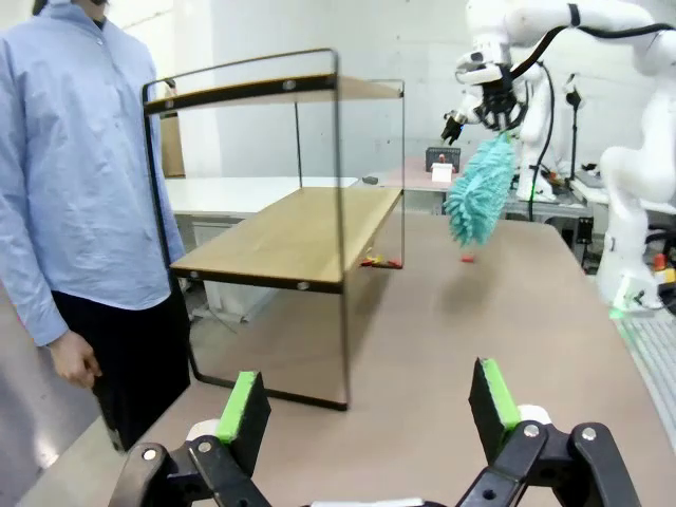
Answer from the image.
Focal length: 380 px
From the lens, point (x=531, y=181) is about 67.9 in away.
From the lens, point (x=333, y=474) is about 12.9 in away.
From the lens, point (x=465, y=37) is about 106.6 in away.
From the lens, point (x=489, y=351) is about 19.3 in away.
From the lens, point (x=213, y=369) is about 19.0 in away.
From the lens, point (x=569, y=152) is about 94.8 in away.
